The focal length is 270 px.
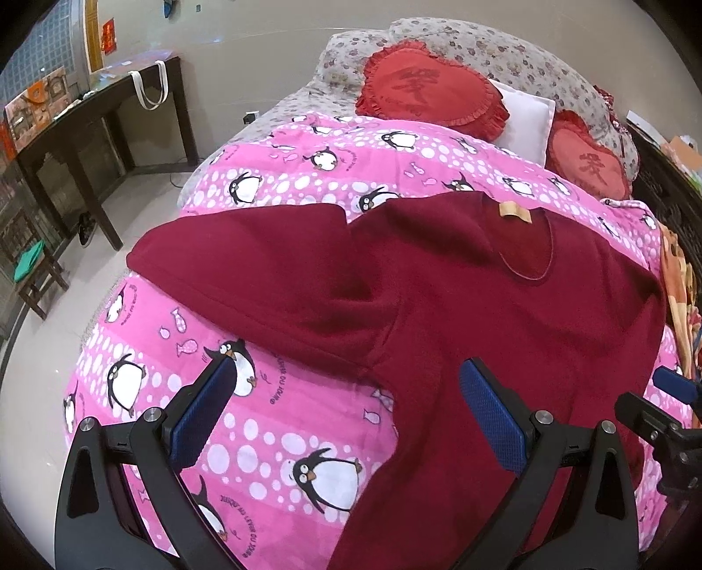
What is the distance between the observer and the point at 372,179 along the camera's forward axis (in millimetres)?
308

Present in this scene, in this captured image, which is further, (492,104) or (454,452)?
(492,104)

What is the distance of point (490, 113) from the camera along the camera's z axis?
1.709 ft

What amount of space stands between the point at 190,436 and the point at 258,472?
13.5 centimetres

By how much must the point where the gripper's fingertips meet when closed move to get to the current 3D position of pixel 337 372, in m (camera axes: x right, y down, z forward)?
(-0.008, 0.030, 0.071)

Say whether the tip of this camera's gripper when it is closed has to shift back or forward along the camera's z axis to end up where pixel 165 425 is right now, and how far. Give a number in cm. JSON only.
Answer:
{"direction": "back", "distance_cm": 7.1}

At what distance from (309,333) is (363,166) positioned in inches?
8.84

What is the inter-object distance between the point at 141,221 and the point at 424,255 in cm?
155.1

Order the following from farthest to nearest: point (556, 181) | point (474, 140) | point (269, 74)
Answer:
1. point (269, 74)
2. point (474, 140)
3. point (556, 181)

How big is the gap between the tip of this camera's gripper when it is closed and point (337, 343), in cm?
7.4

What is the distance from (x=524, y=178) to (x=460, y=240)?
225 mm

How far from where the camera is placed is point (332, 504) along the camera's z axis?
0.506 ft

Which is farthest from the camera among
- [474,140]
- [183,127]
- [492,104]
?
[183,127]

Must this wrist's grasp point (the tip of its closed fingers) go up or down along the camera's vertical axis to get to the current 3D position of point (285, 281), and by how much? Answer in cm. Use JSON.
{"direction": "up", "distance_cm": 3.9}

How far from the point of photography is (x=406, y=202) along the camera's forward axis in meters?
0.26

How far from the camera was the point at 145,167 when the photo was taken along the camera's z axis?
4.947ft

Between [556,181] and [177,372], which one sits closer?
[177,372]

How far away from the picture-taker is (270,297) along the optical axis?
8.63 inches

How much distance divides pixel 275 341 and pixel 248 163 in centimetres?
27.1

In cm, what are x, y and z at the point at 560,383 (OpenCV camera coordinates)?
(21.2, 9.6, 19.5)

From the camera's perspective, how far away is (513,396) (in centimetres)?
7.7

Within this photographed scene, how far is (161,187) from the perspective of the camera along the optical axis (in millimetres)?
1347

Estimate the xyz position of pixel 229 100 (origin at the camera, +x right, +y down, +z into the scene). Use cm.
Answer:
(-64.6, -102.6, 112.1)

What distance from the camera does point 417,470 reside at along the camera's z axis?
0.541 ft

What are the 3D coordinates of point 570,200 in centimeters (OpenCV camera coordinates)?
(35.8, -14.0, 30.9)

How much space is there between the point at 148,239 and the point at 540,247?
0.52 metres

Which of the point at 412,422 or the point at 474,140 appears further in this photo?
the point at 474,140
